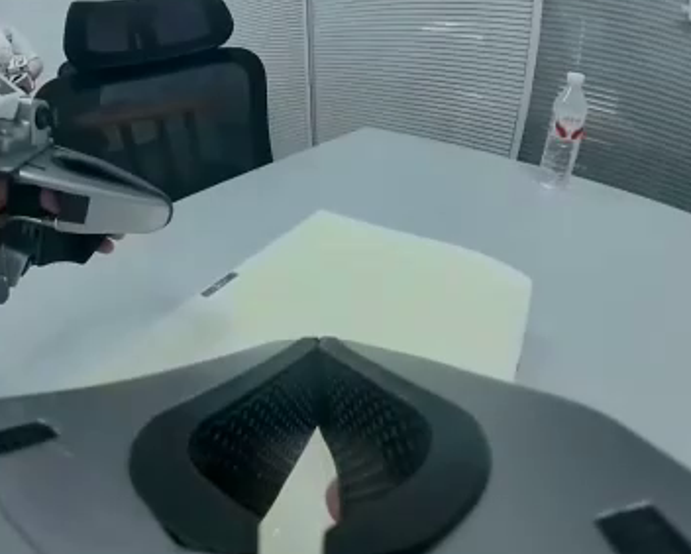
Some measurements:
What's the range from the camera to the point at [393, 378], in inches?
3.5
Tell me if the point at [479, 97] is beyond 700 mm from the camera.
yes
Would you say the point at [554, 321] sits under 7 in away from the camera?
no
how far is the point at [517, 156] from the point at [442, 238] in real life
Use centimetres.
87.0
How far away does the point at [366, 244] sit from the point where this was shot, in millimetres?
322
